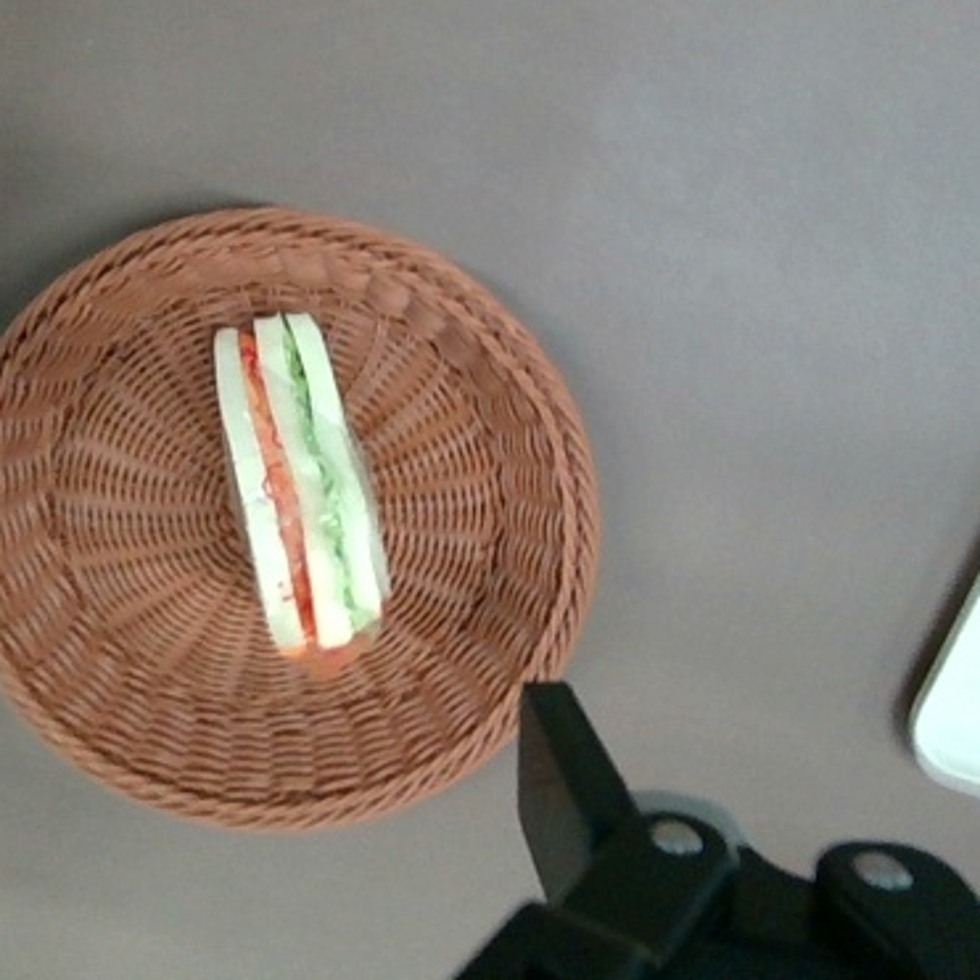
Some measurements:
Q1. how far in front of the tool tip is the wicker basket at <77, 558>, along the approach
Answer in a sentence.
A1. Along the gripper's pointing direction, the wicker basket at <77, 558> lies ahead of the fingertips by 32.5 centimeters.

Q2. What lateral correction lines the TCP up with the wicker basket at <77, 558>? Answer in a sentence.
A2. To be in line with the wicker basket at <77, 558>, the fingertips should slide 12.4 centimeters left.

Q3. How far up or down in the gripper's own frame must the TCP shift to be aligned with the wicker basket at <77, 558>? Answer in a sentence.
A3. The TCP, moving up or down in the end effector's frame to center on the wicker basket at <77, 558>, needs to go 10.0 centimeters down.

